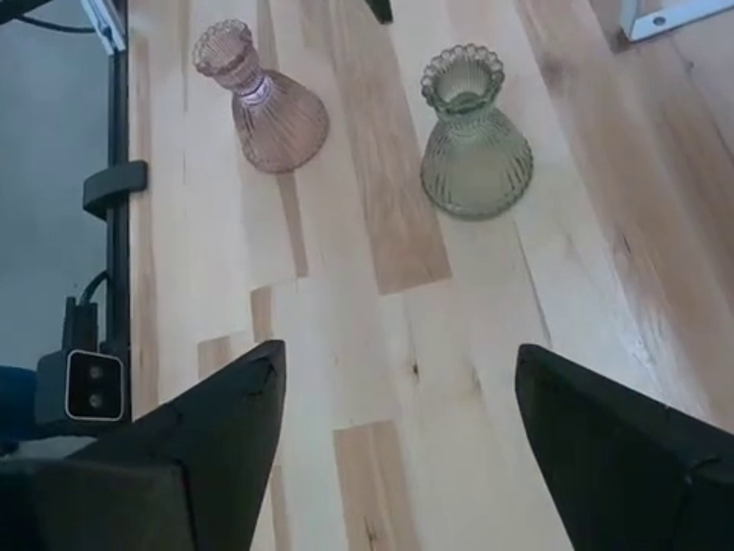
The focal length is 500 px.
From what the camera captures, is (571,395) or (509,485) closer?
(571,395)

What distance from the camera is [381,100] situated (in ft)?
1.151

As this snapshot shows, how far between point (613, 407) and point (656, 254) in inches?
9.07

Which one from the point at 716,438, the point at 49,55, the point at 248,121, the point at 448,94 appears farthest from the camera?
the point at 49,55

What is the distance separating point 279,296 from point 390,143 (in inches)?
5.03

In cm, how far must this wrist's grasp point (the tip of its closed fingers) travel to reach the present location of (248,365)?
3.6

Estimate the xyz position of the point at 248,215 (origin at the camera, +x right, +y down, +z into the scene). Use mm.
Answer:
(-85, -43, 352)

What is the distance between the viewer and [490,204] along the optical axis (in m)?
0.300

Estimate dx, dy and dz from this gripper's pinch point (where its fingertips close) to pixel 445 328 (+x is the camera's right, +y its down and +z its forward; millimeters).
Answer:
(38, 12, 180)

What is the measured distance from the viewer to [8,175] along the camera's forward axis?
152.5 cm

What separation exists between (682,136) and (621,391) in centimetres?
26.5

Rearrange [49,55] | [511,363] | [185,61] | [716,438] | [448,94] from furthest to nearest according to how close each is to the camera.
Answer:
[49,55]
[185,61]
[511,363]
[448,94]
[716,438]

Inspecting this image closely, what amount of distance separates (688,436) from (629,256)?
9.16 inches

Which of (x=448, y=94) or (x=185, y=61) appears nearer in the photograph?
(x=448, y=94)

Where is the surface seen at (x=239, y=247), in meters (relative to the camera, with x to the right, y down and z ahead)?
(-0.090, -0.020, 0.346)

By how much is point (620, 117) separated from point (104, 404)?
1.198 feet

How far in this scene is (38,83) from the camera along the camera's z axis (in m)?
1.641

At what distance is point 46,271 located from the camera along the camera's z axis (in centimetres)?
133.7

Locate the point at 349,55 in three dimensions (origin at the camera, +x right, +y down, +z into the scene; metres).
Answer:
(-0.013, -0.165, 0.371)

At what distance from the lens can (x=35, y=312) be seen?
4.262 feet

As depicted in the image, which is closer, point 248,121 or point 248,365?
point 248,365

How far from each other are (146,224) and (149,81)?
0.139 meters

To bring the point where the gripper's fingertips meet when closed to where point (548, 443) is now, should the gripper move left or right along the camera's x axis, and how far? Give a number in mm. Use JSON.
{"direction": "right", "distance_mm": 25}

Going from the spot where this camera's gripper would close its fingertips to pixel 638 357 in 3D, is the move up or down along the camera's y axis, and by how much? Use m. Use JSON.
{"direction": "down", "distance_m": 0.023}

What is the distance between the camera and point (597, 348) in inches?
10.39

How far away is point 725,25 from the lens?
0.297 metres

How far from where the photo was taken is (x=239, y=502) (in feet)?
0.253
